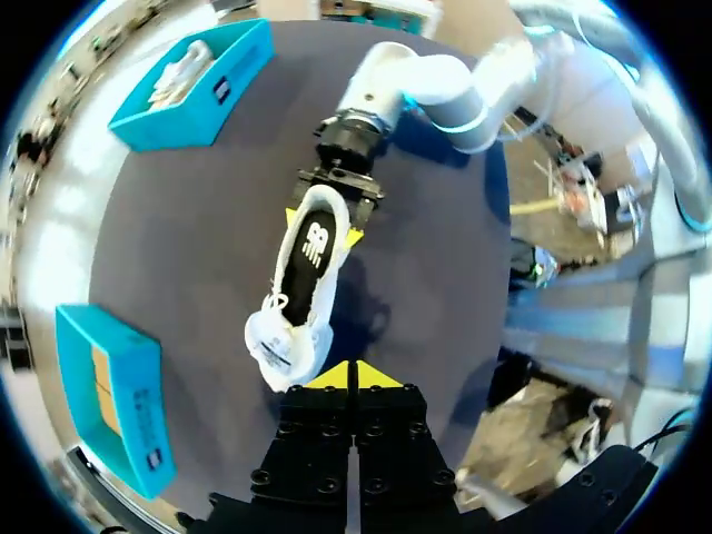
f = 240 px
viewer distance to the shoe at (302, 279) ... 325 mm
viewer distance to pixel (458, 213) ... 396 mm
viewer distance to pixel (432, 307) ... 372 mm
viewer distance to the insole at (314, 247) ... 328 mm
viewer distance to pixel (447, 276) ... 381 mm
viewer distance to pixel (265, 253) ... 361 mm
